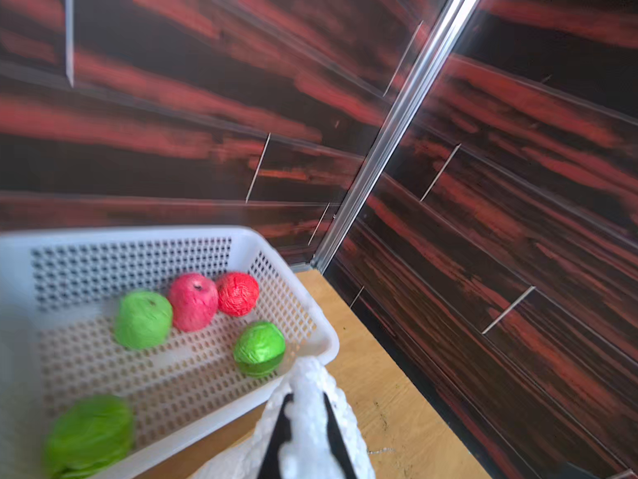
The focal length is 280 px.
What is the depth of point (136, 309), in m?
0.328
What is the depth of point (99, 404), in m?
0.250
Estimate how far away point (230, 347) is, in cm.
41.5
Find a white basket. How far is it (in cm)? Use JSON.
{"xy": [31, 352], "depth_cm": 30.5}
